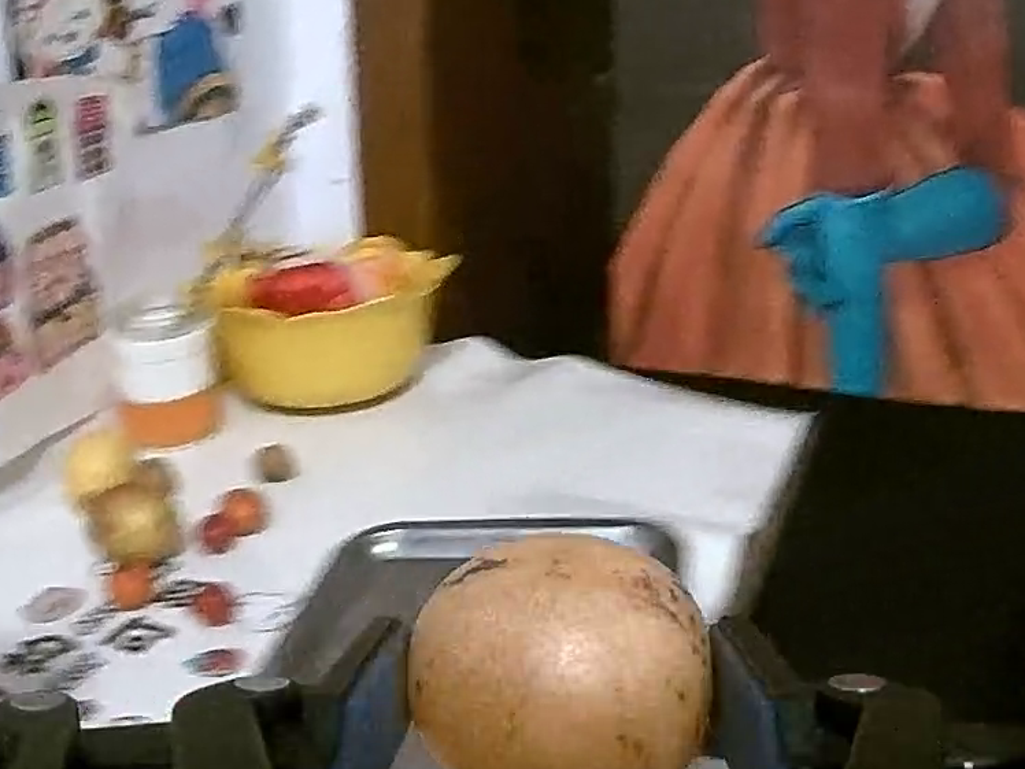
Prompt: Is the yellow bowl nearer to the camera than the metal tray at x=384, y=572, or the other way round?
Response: The metal tray, it seems.

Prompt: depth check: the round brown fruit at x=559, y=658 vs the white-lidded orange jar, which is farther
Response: The white-lidded orange jar, by depth.

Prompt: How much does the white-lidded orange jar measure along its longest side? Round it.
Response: It's about 11 cm long.

